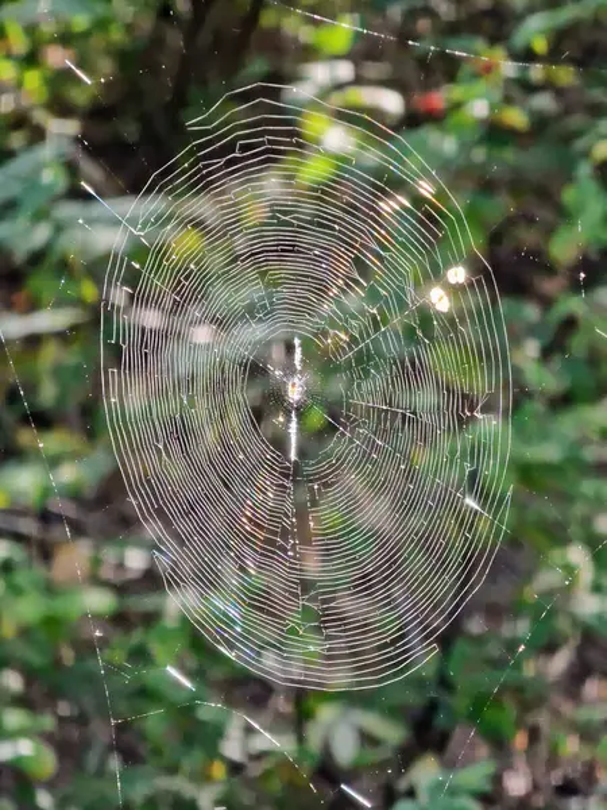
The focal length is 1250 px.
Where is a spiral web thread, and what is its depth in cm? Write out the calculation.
Position in the image: (308, 389)
Edges: (263, 85), (348, 685)
Size in pixels = √((348 − 263)² + (685 − 85)²) = 606 px
Actual size ≈ 24.0 cm
Depth = focal length × actual size / size in pixels = 1250 × 24.0 / 606 = 49.5 cm
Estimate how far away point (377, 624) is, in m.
0.504
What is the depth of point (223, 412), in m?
0.511
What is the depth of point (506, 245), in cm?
48.6
